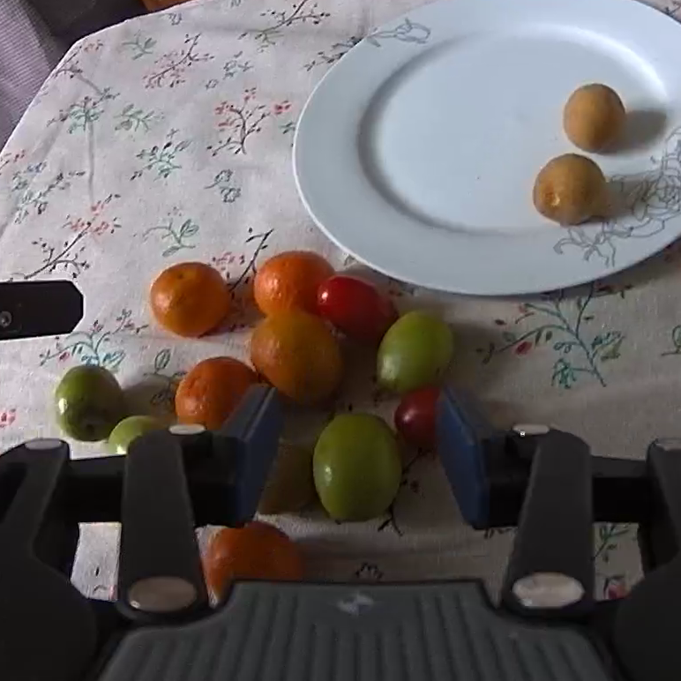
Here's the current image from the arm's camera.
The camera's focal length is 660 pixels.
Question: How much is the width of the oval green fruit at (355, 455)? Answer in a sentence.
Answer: A grasp on the oval green fruit at (355, 455) requires a jaw opening of about 2.7 cm.

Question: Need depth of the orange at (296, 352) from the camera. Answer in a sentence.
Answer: The distance from the camera to the orange at (296, 352) is 22.0 cm.

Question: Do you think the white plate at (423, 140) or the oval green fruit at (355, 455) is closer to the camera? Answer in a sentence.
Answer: Between the white plate at (423, 140) and the oval green fruit at (355, 455), the one more in the foreground is the oval green fruit.

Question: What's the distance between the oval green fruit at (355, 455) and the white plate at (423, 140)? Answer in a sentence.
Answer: The 3D distance between the oval green fruit at (355, 455) and the white plate at (423, 140) comes to 16.1 cm.

